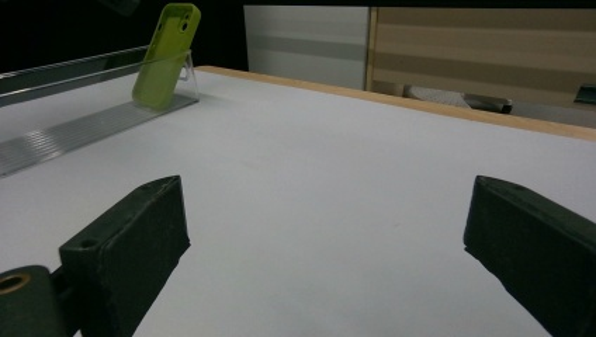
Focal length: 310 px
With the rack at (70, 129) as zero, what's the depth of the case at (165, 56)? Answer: Approx. 58 mm.
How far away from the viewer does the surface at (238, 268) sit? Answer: Approx. 193 mm.
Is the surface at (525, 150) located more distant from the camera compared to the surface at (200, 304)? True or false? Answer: True.
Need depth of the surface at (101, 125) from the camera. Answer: Approx. 361 mm.
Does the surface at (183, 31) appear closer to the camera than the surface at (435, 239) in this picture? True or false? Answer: False.
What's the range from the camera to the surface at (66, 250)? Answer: Approx. 56 mm.
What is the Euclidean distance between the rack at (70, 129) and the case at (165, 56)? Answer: Approx. 142 mm.
